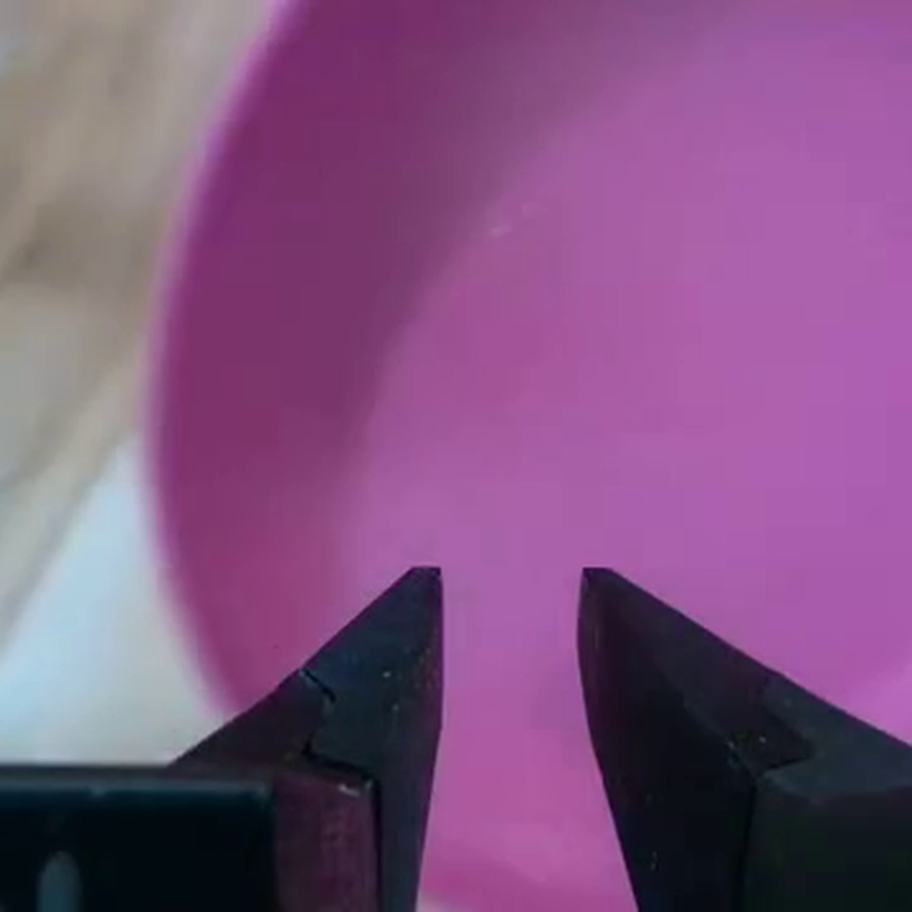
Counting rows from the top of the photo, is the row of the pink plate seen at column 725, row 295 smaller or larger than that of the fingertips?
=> smaller
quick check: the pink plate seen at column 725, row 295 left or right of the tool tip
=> right
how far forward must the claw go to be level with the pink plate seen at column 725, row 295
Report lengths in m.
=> 0.046 m
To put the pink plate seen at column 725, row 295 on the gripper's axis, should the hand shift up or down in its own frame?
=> up
